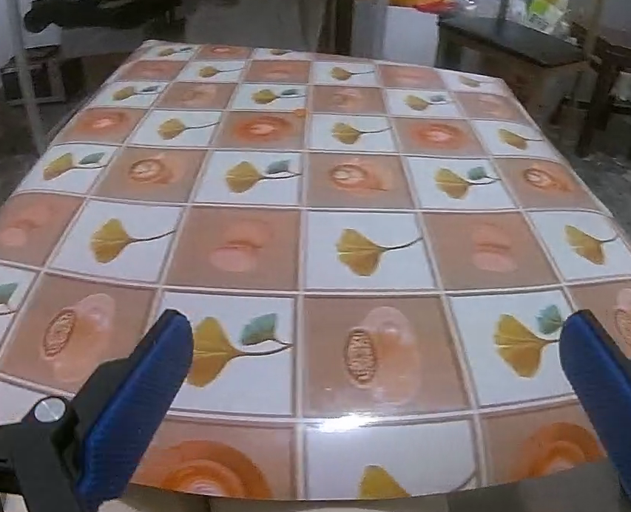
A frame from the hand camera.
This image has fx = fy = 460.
farther one between the point at (406, 462) and the point at (533, 315): point at (533, 315)
farther one between the point at (595, 439) and the point at (519, 70): point at (519, 70)
farther one between the point at (405, 374) and the point at (592, 89): point at (592, 89)
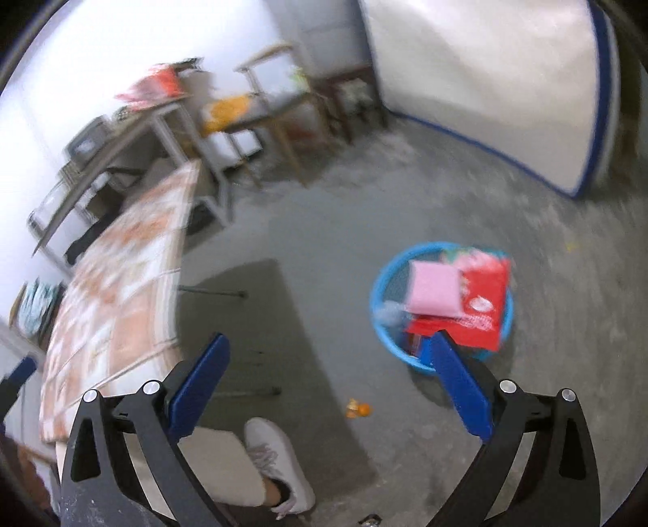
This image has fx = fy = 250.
farther one between the point at (346, 294) and the point at (515, 388): point at (346, 294)
farther one between the point at (367, 277) and the point at (385, 67): point at (385, 67)
farther one between the point at (385, 316) and the point at (490, 208): point at (490, 208)
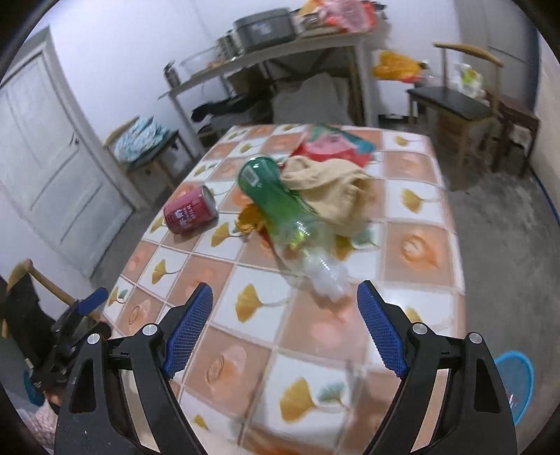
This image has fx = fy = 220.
farther one between the point at (292, 319) and the point at (377, 81): point at (377, 81)
farther one between the point at (385, 265) and the point at (308, 367): point at (385, 265)
farther one between the point at (259, 345) and the point at (348, 63): point at (348, 63)
